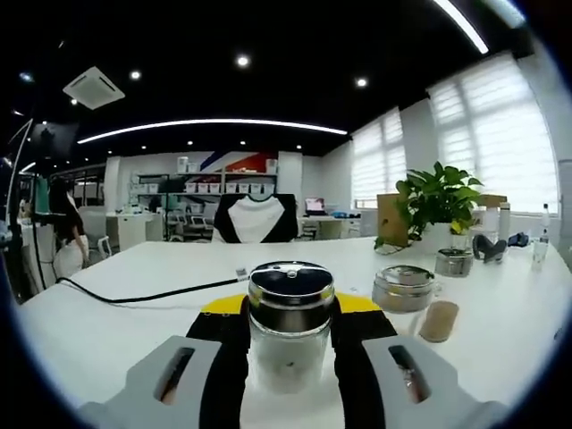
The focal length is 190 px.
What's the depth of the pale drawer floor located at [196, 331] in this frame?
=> I can't see the pale drawer floor here.
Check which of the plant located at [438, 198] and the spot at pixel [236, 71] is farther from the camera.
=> The spot at pixel [236, 71] sits farther back.
